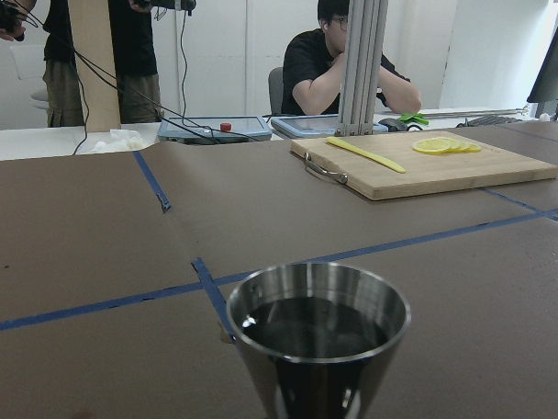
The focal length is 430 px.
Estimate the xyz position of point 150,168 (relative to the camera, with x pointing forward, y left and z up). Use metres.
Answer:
(0.592, 0.179, 0.057)

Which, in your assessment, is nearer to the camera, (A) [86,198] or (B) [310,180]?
(A) [86,198]

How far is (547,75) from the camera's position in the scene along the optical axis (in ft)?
3.589

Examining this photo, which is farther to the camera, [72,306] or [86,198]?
[86,198]

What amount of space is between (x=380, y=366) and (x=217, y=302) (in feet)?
0.548

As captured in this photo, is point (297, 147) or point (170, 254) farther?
point (297, 147)

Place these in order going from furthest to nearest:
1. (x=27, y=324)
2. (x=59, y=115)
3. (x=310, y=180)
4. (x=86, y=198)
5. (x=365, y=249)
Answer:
(x=59, y=115) > (x=310, y=180) > (x=86, y=198) > (x=365, y=249) > (x=27, y=324)

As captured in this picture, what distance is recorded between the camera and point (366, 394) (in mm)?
174

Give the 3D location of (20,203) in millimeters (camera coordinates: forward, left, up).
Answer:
(466, 283, 7)

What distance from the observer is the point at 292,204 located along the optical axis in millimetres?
493

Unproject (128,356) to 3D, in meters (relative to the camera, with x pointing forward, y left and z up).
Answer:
(0.259, 0.092, -0.089)

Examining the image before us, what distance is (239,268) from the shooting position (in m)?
0.359

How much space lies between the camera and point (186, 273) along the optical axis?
1.146 ft

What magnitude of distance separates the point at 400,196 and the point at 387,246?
134 millimetres

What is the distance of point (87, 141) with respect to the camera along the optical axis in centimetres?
110.5

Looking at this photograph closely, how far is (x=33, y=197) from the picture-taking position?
0.484 meters

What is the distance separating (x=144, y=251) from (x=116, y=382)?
156 millimetres

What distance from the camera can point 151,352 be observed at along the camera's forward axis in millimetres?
263

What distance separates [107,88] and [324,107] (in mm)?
716

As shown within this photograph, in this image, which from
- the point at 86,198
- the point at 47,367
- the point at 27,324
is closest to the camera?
the point at 47,367

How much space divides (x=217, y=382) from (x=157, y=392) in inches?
1.29

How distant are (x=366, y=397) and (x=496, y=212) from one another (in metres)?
0.395

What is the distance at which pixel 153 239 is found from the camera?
1.318 feet
